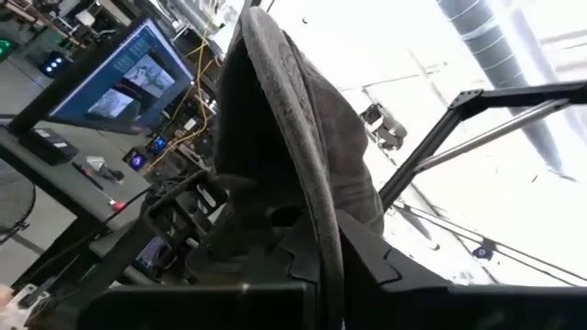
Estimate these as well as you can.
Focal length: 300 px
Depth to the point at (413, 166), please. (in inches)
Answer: I'd estimate 27.9 in.
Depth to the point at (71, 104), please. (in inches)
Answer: I'd estimate 34.7 in.
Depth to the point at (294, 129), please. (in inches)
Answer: I'd estimate 3.3 in.
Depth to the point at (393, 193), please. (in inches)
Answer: I'd estimate 27.5 in.
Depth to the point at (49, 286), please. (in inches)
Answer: I'd estimate 27.6 in.
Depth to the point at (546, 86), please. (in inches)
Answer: I'd estimate 22.7 in.
